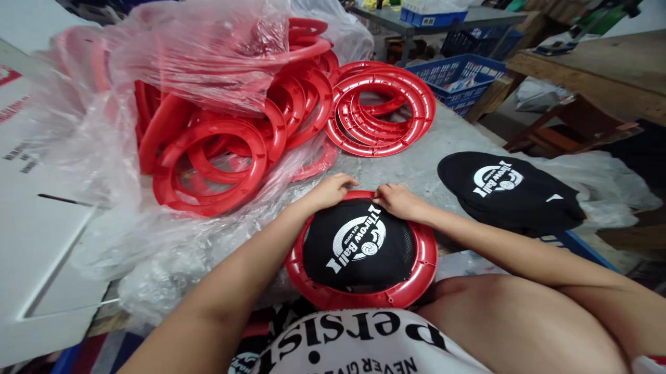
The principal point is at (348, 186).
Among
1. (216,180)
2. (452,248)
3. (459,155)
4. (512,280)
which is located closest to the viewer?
(512,280)

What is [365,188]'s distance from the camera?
423 millimetres

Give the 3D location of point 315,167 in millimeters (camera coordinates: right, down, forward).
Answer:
(-87, -66, 434)

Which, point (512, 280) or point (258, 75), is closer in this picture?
point (512, 280)

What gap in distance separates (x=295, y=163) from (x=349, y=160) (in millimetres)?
163

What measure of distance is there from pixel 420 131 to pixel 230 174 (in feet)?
1.81

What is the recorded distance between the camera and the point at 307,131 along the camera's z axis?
1.353 feet

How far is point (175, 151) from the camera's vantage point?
0.42 meters

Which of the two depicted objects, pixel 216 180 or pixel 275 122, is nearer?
pixel 275 122

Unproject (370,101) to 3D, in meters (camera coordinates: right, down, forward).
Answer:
(0.093, -0.461, 0.672)

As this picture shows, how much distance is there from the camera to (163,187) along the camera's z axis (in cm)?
39.8

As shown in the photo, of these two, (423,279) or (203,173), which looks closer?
(423,279)

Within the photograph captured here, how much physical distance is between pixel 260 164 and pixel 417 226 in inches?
14.44

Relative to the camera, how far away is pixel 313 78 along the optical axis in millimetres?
412

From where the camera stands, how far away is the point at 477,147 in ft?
1.63

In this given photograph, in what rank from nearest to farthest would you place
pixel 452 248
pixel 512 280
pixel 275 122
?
pixel 512 280 → pixel 452 248 → pixel 275 122

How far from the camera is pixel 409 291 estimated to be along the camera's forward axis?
0.906 feet

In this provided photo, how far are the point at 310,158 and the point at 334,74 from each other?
453 millimetres

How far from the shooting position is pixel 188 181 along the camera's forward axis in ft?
1.50

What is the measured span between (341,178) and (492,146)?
19.84 inches

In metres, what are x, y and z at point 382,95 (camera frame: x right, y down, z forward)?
(0.142, -0.501, 0.680)

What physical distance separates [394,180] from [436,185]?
107 millimetres

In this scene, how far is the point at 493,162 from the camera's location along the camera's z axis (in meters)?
0.45
